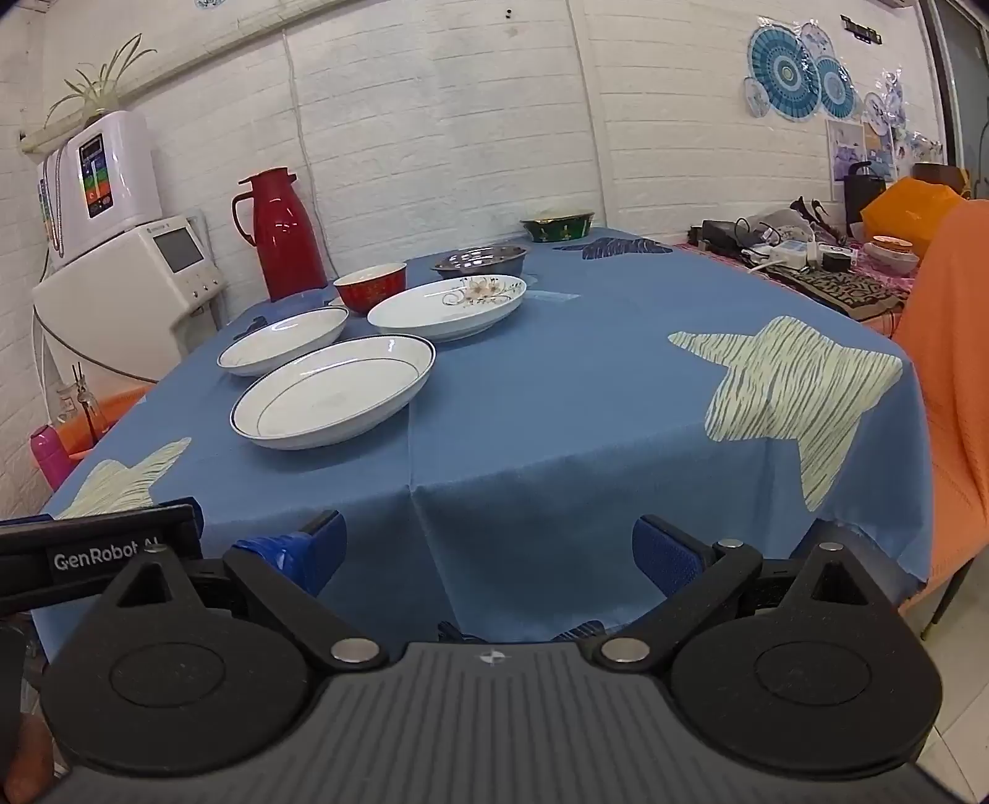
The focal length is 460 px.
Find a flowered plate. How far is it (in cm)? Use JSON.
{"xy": [447, 305], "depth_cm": 56.6}
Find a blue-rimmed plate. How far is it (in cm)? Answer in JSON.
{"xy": [334, 391], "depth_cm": 38.9}
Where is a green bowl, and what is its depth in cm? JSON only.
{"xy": [557, 225], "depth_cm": 90.3}
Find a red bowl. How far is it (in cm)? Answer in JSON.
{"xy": [370, 285], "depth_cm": 59.0}
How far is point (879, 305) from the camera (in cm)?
59.9
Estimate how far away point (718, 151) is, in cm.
101.0
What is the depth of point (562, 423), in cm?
29.7
